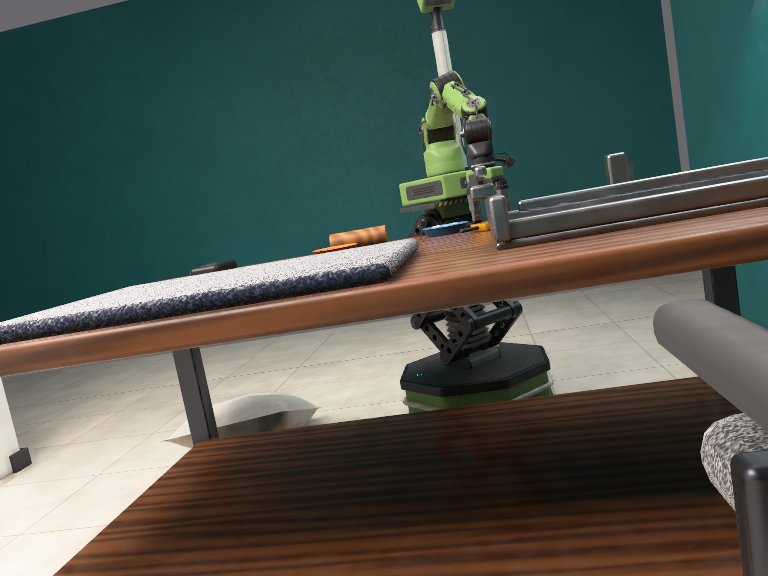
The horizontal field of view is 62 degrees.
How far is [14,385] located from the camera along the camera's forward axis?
197.17 inches

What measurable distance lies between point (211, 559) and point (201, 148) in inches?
196.88

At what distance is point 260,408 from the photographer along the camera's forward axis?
231.7 cm

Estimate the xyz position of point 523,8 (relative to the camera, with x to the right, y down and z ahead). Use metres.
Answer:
(1.147, -2.297, 5.278)

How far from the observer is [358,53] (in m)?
5.509

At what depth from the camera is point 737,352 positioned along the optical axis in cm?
45.1

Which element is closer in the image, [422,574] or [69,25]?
[422,574]

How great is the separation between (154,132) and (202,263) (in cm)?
126.3

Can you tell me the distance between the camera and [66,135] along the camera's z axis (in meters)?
5.977

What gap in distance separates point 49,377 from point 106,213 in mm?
1702

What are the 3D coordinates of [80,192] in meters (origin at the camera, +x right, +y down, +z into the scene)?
(-2.856, -0.899, 6.042)

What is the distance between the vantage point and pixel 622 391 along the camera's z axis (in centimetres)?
191.0

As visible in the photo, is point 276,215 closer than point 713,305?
No

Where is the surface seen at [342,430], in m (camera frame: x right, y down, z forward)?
(-0.130, 0.446, 2.012)

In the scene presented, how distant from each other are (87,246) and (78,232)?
0.156 m

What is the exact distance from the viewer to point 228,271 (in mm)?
1422

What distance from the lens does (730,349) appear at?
1.516 ft

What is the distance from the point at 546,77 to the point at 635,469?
4.541 metres

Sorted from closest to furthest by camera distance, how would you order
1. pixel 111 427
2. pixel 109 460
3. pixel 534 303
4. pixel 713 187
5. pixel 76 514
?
pixel 713 187
pixel 76 514
pixel 109 460
pixel 111 427
pixel 534 303

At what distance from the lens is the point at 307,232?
5802mm

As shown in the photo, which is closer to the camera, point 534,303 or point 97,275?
point 534,303

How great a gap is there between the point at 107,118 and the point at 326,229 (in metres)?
2.274

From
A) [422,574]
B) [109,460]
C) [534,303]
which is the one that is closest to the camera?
[422,574]
